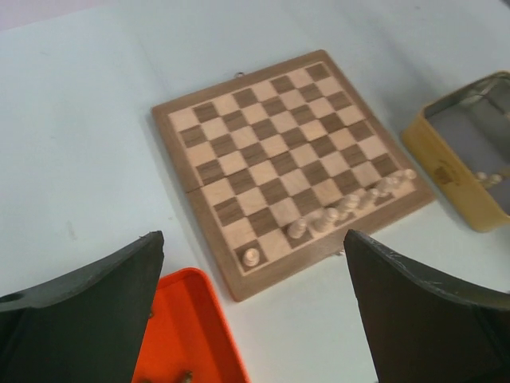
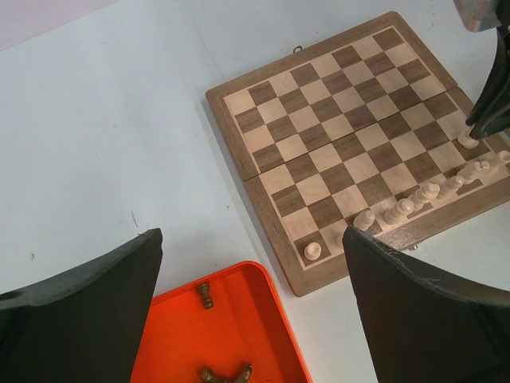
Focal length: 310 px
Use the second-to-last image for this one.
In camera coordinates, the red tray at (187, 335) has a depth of 343 millimeters.
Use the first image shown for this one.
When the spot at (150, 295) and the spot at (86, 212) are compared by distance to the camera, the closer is the spot at (150, 295).
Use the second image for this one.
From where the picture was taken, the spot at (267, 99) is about 400 millimeters away.
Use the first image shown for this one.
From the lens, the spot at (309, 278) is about 377 millimeters away.
